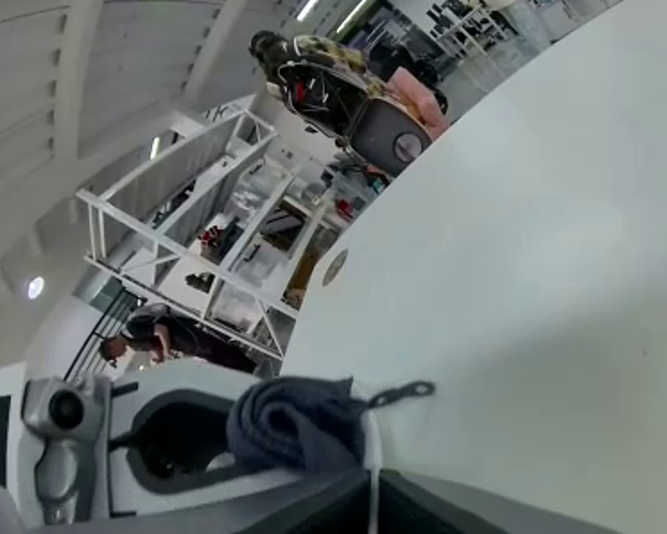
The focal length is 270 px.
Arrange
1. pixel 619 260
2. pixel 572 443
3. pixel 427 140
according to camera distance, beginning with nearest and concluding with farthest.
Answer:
1. pixel 572 443
2. pixel 619 260
3. pixel 427 140

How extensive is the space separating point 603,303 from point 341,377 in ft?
0.593

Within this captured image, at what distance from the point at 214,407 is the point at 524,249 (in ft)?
0.584

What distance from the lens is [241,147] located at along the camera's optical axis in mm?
3388

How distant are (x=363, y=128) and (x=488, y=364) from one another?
1514 mm

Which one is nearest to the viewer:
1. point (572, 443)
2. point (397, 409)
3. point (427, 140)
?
point (572, 443)

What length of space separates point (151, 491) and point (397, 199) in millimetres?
340

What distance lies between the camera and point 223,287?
1.979 metres

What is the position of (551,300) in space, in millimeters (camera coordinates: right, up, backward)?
(95, -10, -96)

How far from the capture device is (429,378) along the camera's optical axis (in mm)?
130

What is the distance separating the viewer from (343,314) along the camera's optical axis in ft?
0.896

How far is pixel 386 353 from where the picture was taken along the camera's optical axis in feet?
0.574

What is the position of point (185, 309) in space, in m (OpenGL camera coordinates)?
(-1.145, -0.279, -1.990)

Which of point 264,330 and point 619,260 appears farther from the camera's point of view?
point 264,330

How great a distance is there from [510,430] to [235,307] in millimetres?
2176

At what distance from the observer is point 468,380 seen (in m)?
0.108

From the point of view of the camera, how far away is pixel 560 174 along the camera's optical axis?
131mm

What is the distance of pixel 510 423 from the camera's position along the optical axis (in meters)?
0.079

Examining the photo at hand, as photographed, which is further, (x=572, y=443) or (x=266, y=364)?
(x=266, y=364)

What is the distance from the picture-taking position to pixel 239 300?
205.7 cm

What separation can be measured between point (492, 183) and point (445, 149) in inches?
5.24

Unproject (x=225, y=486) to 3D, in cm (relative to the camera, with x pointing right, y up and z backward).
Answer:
(-5.0, -8.8, -8.7)

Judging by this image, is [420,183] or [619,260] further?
[420,183]
